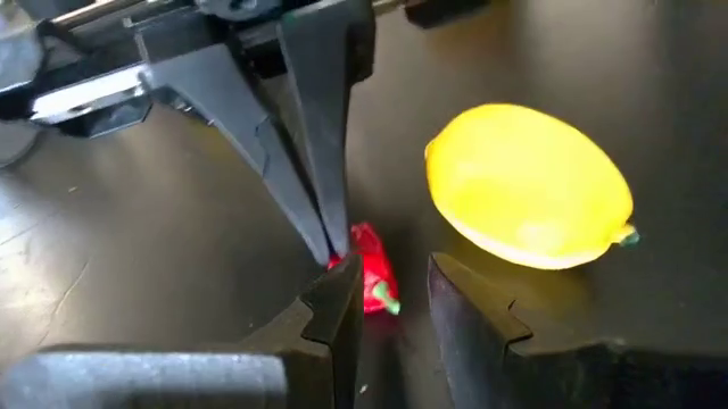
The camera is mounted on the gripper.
| width (the yellow fruit) | 62 millimeters |
